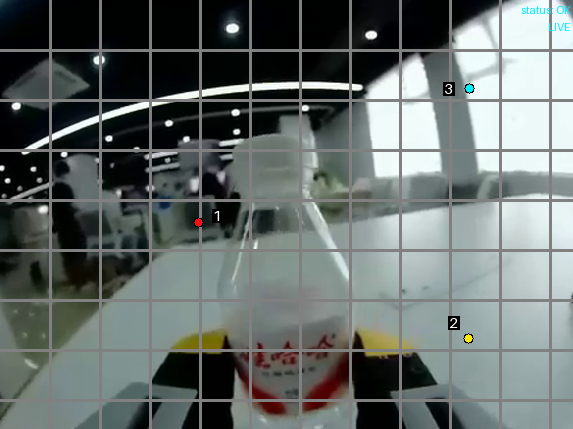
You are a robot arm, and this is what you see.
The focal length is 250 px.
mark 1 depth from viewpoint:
218cm.
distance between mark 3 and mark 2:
301cm.
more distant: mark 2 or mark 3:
Mark 3.
